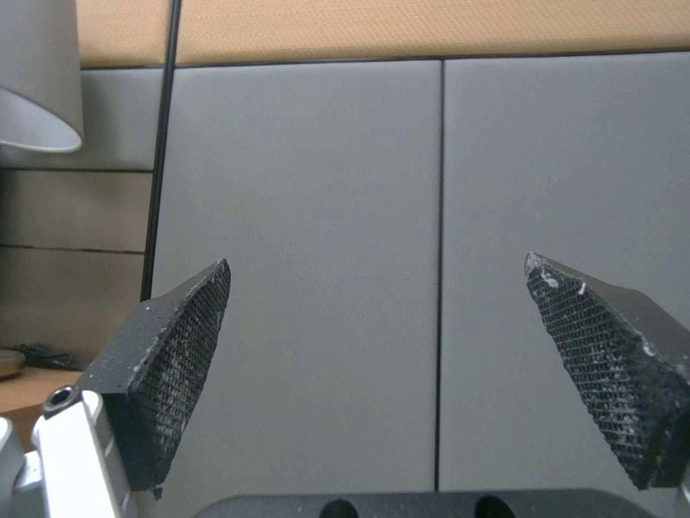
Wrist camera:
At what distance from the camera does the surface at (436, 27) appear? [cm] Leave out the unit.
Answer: 61.5
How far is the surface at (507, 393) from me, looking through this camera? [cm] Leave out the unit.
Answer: 56.8
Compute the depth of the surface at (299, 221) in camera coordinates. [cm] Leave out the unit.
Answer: 63.0
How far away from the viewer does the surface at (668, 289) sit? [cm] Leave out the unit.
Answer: 53.8
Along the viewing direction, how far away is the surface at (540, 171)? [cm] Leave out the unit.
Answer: 57.2
